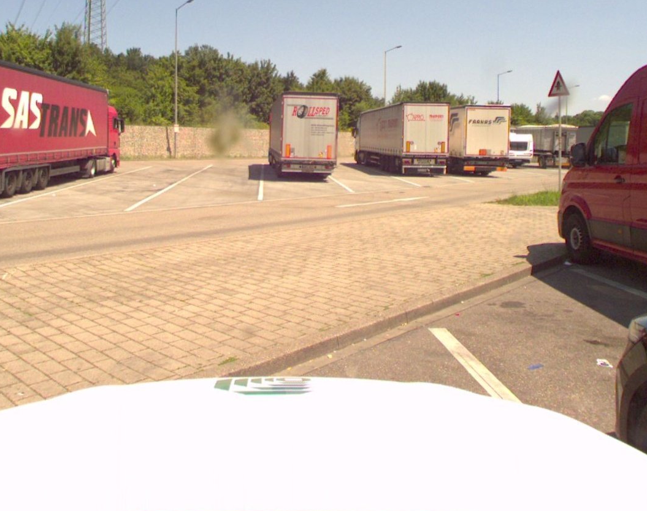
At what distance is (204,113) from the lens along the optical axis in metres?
52.2

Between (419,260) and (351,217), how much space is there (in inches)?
214

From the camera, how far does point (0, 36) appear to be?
39.9m

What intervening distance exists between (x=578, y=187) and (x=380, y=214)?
20.2ft

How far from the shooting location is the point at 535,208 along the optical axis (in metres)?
14.5

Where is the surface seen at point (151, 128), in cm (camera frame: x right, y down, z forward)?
(-1392, -987, 4536)

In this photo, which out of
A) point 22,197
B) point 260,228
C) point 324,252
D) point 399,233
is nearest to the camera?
point 324,252

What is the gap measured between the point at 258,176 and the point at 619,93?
901 inches

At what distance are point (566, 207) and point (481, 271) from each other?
2295 mm

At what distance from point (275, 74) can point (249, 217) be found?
5099 centimetres

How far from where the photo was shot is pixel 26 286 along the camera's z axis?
19.6 feet

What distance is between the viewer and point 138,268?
6992mm

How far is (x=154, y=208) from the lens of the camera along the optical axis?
15.6 metres

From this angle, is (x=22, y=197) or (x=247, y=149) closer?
(x=22, y=197)

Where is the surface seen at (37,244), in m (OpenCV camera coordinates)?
(-4.67, -0.15, 9.25)

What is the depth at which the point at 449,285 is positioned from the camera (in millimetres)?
6696

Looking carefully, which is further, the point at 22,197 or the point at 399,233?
the point at 22,197

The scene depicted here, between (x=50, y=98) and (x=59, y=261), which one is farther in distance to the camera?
(x=50, y=98)

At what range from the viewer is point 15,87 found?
16.4 metres

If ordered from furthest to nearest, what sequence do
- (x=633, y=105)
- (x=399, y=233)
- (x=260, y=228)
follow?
(x=260, y=228)
(x=399, y=233)
(x=633, y=105)

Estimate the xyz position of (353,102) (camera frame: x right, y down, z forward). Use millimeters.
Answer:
(3242, -17805, 69219)

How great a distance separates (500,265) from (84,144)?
20.3 metres

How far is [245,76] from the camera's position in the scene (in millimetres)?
56848
